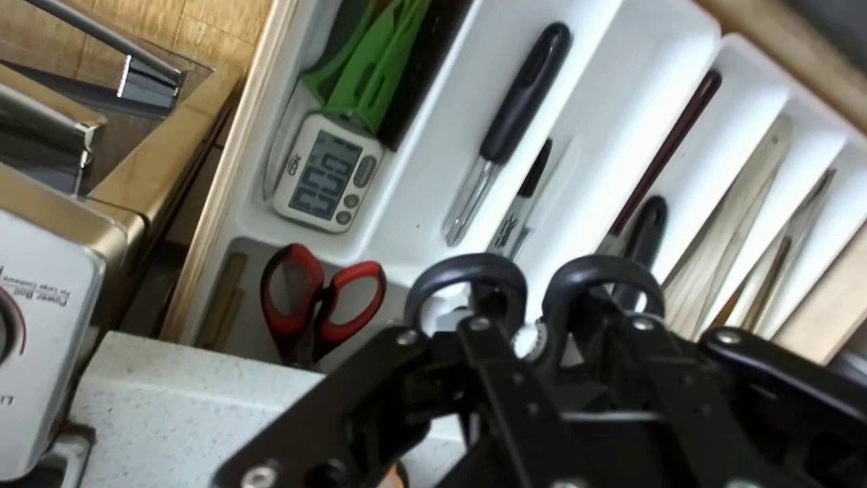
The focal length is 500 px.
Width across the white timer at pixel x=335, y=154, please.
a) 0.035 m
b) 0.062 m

b

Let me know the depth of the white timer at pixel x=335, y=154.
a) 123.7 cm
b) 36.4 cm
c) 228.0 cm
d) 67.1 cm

b

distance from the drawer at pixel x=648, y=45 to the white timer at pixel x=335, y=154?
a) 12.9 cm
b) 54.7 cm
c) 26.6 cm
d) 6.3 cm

c

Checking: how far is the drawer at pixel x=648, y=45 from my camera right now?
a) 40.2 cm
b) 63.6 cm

a

